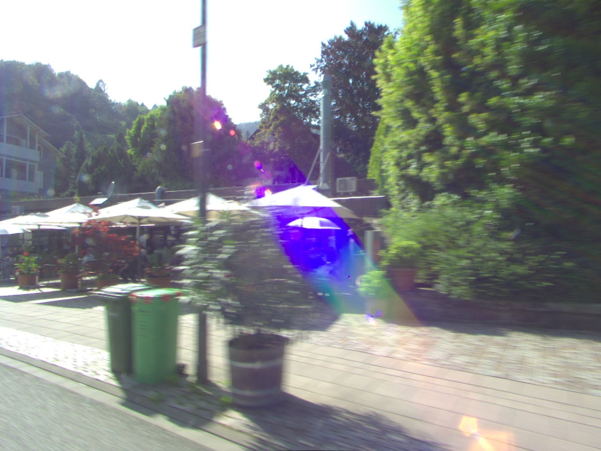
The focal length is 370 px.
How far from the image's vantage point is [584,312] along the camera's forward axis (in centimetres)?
559

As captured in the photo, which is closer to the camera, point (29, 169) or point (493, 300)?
point (493, 300)

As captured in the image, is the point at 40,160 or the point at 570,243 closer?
the point at 570,243

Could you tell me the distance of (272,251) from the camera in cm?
324

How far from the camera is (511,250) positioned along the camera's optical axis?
21.4ft

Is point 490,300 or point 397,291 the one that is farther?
point 397,291

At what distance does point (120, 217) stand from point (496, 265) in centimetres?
964

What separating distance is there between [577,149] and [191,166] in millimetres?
35971

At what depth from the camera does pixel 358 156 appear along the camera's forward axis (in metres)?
37.2

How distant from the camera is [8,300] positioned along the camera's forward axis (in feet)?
30.4

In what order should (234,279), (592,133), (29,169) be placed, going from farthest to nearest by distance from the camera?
(29,169), (592,133), (234,279)

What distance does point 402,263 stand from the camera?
678cm

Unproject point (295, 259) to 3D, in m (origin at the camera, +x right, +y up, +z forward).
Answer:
(-0.05, -0.28, 3.20)

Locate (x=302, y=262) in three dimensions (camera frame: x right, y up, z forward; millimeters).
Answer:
(24, -327, 3407)

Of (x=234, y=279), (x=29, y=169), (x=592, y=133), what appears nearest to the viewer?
(x=234, y=279)

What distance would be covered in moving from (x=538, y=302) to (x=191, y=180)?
35.2 m

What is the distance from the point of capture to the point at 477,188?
7.48 metres

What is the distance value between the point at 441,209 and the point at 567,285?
415 centimetres

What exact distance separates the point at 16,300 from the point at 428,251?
10.0 meters

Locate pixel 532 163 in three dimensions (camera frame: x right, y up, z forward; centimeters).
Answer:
(408, 105, 638)

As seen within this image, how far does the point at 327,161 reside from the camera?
17.7 m

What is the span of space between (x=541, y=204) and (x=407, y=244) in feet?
8.60

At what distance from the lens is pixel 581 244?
6.50 metres
